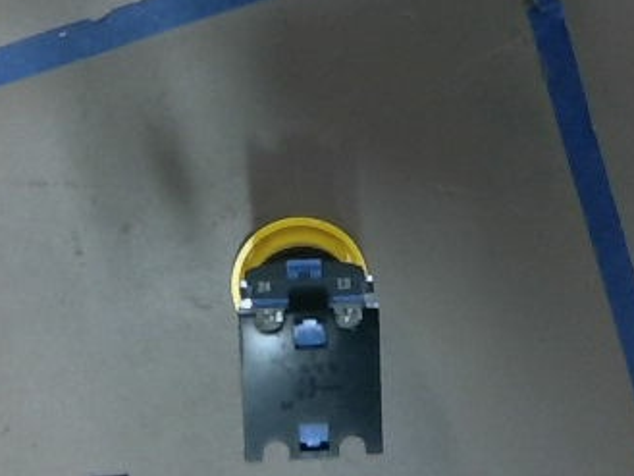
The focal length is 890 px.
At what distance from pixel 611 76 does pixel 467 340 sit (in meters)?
0.088

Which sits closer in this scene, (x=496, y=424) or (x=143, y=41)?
(x=143, y=41)

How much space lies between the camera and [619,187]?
0.854 feet

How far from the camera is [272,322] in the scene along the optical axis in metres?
0.188

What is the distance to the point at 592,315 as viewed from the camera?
269mm

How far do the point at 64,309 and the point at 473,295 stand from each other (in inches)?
4.66

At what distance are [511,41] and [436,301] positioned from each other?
0.078 m

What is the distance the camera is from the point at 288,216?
25.6 cm

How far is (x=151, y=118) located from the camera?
9.75 inches

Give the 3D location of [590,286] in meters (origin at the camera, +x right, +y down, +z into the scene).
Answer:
(0.081, 0.014, 0.266)

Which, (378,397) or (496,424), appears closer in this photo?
(378,397)

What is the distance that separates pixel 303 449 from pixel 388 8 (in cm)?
12.2

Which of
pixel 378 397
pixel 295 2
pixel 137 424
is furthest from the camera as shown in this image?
pixel 137 424

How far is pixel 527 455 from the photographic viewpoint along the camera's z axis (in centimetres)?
27.8

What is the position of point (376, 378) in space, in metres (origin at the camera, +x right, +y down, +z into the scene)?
(0.012, 0.029, 0.189)

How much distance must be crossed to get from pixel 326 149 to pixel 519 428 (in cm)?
10.4

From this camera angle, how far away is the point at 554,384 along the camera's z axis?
10.74 inches

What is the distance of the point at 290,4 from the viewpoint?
0.796 feet

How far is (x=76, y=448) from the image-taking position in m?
0.269

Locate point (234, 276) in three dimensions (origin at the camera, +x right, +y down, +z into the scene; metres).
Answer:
(-0.024, 0.011, 0.257)

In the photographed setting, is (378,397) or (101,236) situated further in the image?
(101,236)

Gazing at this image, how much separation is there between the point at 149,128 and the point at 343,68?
57mm

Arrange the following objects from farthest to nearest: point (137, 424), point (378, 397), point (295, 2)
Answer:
1. point (137, 424)
2. point (295, 2)
3. point (378, 397)
